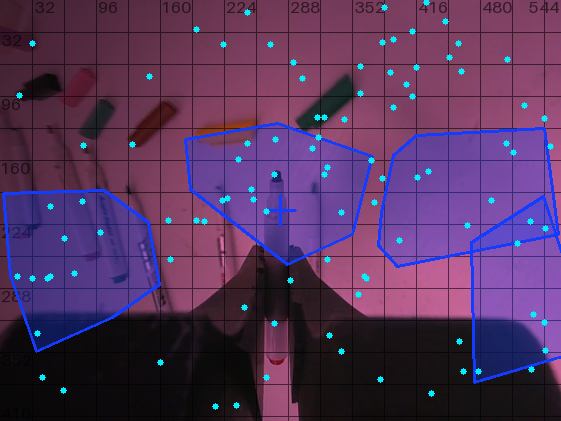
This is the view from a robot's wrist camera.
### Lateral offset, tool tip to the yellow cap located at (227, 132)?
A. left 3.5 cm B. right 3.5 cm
A

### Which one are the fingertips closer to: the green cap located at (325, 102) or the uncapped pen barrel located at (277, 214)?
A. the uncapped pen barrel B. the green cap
A

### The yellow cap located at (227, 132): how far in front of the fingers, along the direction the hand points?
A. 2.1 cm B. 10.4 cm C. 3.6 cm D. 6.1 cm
B

